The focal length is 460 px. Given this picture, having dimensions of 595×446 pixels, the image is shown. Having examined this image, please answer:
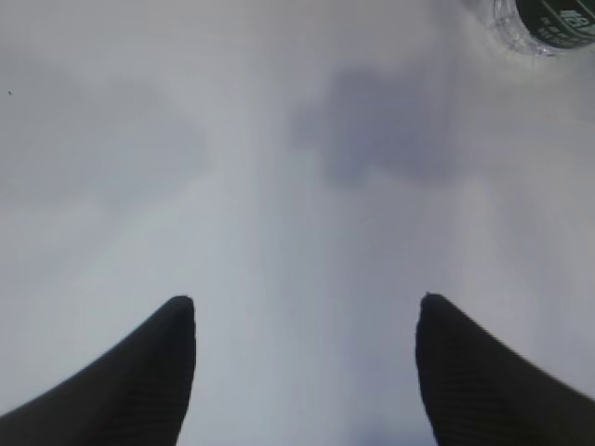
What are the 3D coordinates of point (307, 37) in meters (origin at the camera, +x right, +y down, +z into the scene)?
(0.005, -0.094, 0.253)

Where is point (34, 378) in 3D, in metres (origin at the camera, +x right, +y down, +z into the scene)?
(-0.144, 0.094, 0.254)

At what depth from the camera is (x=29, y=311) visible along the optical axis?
9.88 inches

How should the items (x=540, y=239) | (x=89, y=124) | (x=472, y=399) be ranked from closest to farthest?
(x=472, y=399)
(x=89, y=124)
(x=540, y=239)

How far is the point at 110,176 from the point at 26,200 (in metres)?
0.045

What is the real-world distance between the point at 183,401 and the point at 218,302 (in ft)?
0.496

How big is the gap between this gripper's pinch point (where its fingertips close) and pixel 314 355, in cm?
15.5

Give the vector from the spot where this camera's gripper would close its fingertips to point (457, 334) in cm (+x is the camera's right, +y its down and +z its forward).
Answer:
(3.1, -0.5, -2.5)

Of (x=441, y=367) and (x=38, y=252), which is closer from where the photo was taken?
(x=441, y=367)

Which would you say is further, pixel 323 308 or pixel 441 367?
pixel 323 308

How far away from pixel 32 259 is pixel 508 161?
272 millimetres

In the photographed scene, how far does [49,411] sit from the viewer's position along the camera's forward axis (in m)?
0.070

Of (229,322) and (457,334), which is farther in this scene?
(229,322)

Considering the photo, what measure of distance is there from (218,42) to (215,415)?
0.210 meters

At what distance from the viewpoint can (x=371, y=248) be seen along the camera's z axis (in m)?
0.265

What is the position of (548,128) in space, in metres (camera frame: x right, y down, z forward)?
(0.146, -0.046, 0.269)

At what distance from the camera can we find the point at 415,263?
0.267 m

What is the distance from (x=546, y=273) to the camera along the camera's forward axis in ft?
0.901

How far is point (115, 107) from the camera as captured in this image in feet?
0.812

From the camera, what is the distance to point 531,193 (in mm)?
270

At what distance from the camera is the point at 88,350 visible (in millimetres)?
255

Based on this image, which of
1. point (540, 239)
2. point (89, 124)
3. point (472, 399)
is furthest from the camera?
point (540, 239)

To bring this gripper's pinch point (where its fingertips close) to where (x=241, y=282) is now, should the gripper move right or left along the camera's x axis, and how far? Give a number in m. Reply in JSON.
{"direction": "left", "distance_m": 0.034}

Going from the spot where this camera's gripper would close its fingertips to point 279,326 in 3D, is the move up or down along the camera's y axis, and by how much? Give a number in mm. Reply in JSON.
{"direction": "down", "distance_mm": 37}

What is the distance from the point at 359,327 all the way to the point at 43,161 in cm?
19.7

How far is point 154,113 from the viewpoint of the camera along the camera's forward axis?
0.249m

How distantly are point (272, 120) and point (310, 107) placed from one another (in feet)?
0.073
